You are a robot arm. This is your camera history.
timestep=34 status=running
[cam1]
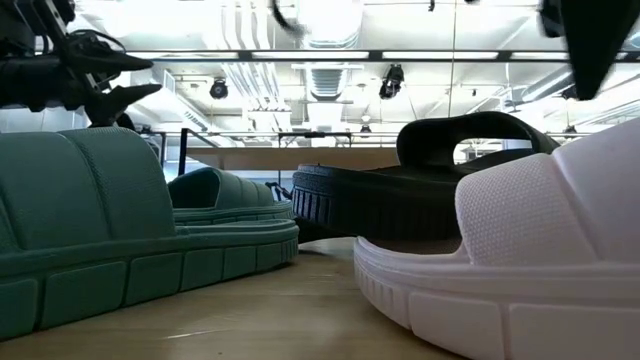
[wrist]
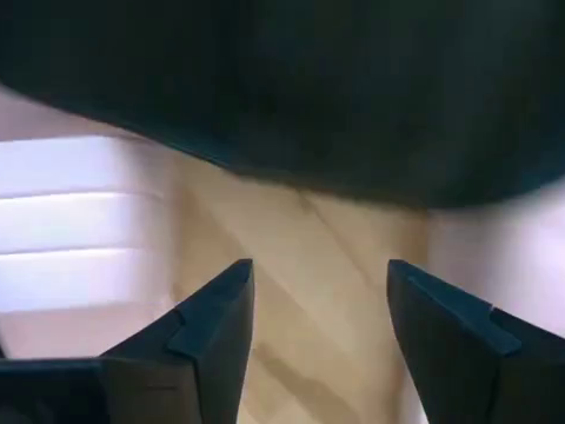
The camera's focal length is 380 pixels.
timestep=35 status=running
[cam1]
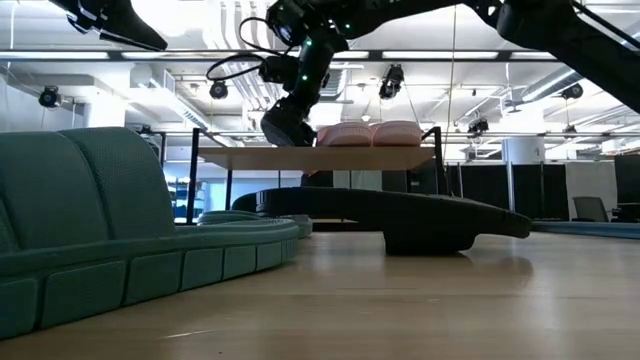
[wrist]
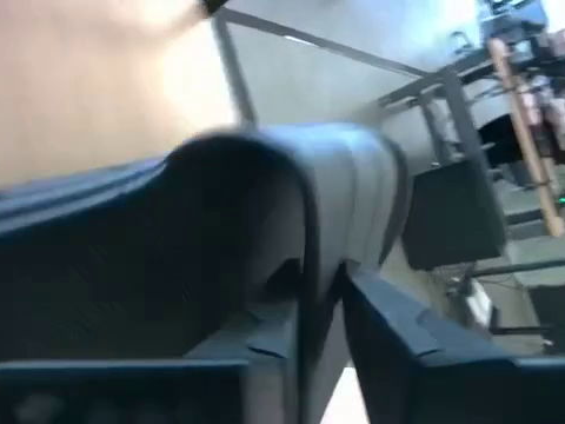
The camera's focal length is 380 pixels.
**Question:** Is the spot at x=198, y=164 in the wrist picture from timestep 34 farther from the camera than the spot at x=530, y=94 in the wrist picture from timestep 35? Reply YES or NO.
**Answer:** NO.

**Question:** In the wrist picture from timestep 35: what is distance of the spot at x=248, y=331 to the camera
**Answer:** About 6.5 centimeters.

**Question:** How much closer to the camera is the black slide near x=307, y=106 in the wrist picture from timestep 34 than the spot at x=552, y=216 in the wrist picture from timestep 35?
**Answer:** 199.4 centimeters.

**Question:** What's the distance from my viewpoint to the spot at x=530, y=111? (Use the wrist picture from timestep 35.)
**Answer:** About 234.1 centimeters.

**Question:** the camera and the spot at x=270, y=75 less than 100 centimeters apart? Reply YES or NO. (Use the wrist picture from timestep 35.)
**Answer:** NO.

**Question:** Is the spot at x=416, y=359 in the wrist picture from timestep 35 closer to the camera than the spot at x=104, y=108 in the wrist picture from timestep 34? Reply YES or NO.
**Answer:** YES.

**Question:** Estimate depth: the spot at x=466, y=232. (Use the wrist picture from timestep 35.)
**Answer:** About 220.3 centimeters.

